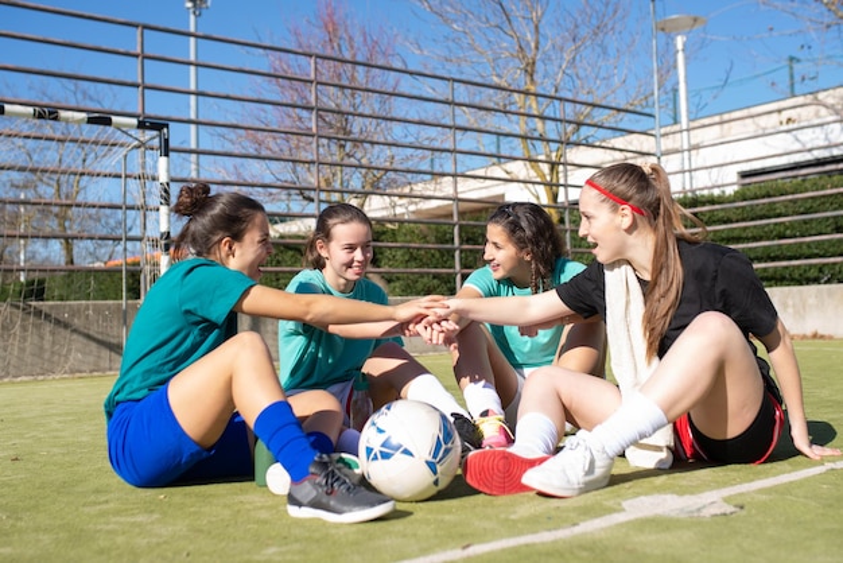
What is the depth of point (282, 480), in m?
2.77
